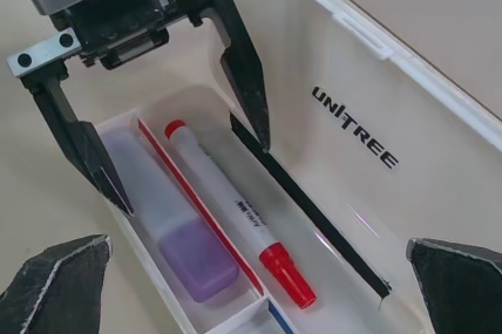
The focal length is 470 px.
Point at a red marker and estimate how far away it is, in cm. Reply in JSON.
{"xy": [276, 259], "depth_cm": 22.3}
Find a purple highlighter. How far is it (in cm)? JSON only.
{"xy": [203, 265], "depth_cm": 21.9}
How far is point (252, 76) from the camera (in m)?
0.226
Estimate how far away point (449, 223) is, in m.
0.177
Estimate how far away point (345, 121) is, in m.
0.205
